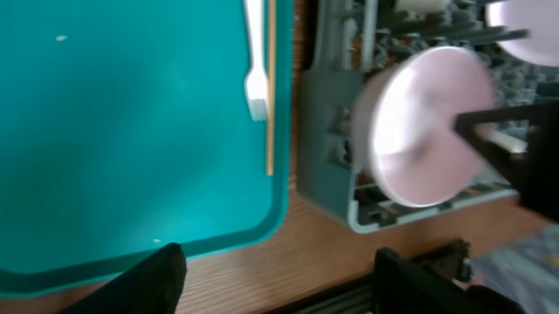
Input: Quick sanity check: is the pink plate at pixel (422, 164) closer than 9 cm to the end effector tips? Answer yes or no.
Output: no
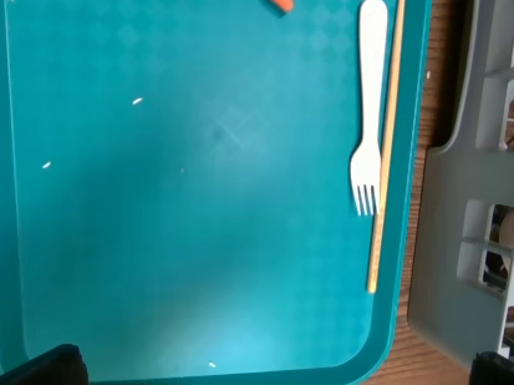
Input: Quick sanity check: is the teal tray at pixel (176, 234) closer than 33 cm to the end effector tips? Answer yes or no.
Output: yes
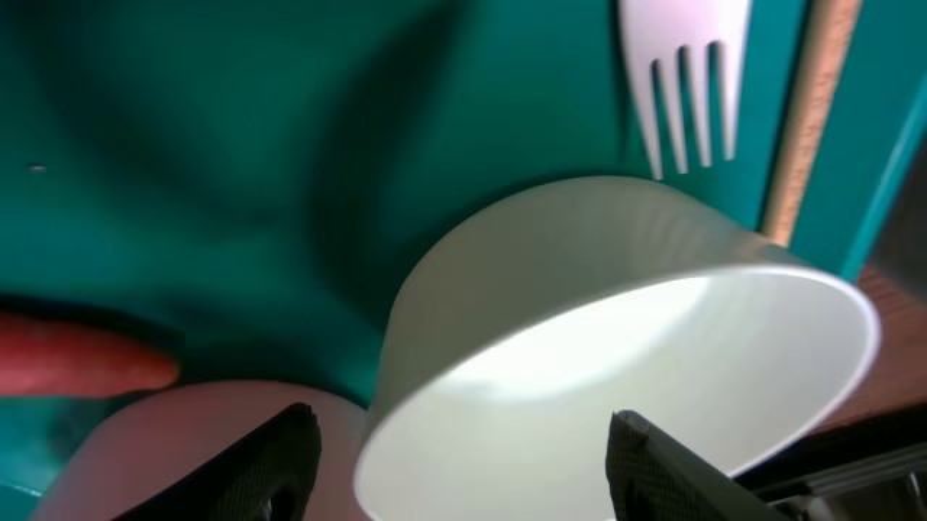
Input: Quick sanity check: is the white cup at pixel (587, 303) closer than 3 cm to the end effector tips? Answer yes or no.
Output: no
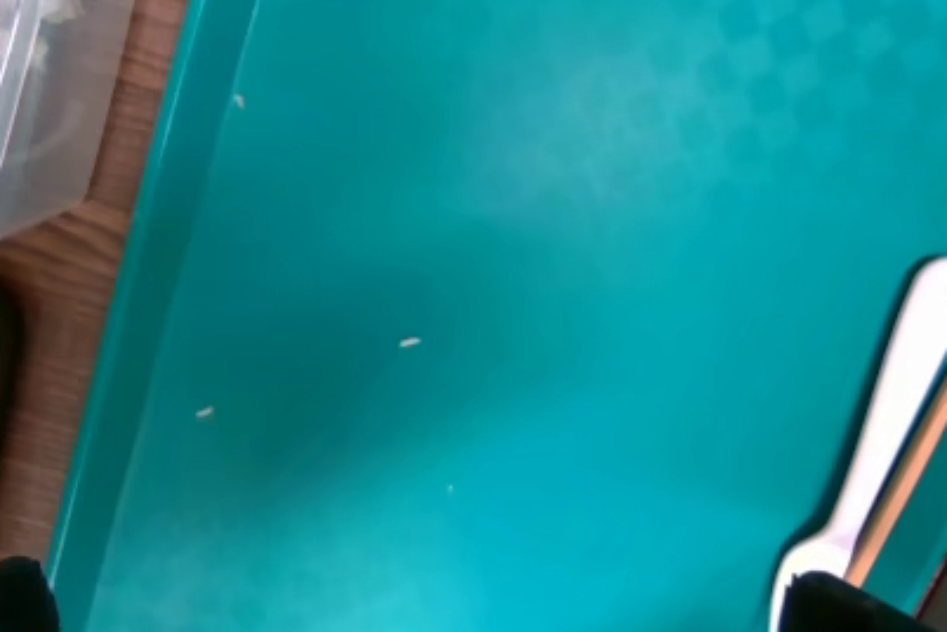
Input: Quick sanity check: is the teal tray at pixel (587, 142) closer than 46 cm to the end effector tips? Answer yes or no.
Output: yes
